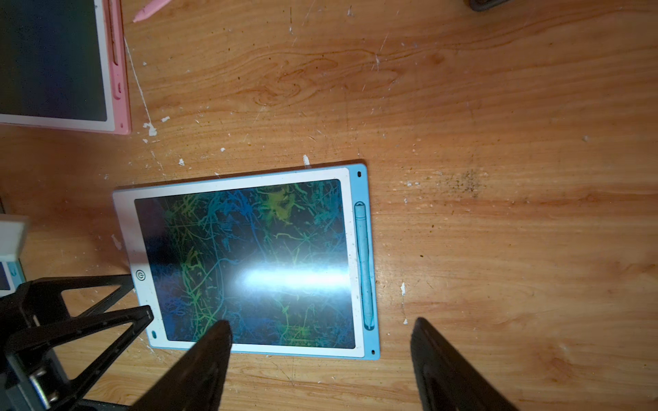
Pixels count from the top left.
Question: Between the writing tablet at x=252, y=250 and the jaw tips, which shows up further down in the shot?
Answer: the jaw tips

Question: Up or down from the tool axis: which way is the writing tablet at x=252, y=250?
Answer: down

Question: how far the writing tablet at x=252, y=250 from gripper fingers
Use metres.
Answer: 0.166 m

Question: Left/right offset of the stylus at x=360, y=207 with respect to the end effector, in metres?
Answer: 0.032 m right

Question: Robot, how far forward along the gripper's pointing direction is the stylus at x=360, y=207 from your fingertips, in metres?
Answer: 0.126 m

